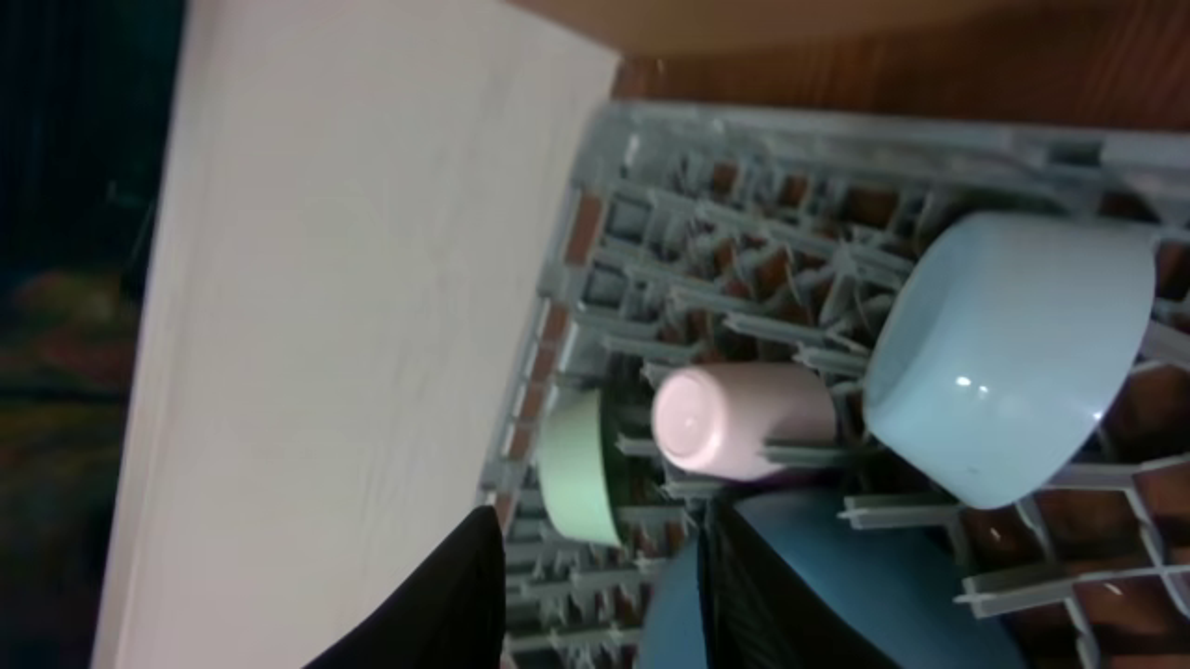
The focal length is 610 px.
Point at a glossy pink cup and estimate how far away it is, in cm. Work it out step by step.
Pixel: (733, 419)
Edge pixels: (651, 421), (835, 421)
Apparent span = 835 - 651 = 184 px
Physical span ~ 10.3 cm
Distance = focal length * physical span / apparent span = 610 * 10.3 / 184 = 34.1 cm
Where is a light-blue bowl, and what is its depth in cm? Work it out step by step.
Pixel: (1006, 354)
Edge pixels: (928, 477), (1080, 223)
Apparent span = sqrt((1080 - 928)**2 + (477 - 223)**2) = 296 px
Physical span ~ 10.7 cm
Distance = focal length * physical span / apparent span = 610 * 10.7 / 296 = 22.1 cm
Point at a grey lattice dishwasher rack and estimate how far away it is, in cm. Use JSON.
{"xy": [746, 242], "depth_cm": 43.4}
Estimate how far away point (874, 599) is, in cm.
24.3
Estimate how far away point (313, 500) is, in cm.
63.4
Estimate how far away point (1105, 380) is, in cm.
19.1
